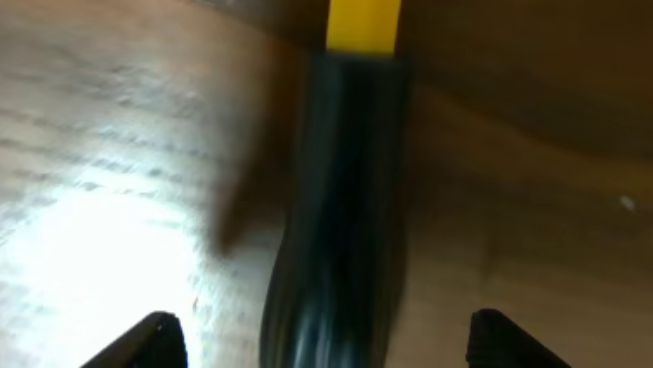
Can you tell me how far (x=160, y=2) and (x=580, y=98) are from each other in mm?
77

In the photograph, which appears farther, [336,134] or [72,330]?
[72,330]

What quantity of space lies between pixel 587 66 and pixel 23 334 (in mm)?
123

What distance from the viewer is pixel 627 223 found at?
0.369 feet

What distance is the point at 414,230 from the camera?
112 mm

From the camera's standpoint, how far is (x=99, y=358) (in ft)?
0.248

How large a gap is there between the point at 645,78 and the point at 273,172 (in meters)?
0.070

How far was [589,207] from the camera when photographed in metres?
0.111

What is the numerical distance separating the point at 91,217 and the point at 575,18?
9.7cm

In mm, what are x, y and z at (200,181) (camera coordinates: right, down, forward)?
(-24, -1, 107)

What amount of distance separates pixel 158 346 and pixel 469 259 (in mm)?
62

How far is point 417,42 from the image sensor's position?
0.322ft

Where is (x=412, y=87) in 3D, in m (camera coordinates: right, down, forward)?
(0.015, -0.017, 0.101)

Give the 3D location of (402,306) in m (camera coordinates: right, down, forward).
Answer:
(0.016, 0.025, 0.118)

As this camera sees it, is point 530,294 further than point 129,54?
Yes

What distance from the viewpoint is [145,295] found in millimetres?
116

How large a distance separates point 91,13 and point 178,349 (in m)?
0.059

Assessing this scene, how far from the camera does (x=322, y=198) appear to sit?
89mm

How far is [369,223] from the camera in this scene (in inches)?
3.56

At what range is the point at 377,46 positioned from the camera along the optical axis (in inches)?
3.36

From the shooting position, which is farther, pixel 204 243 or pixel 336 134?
pixel 204 243
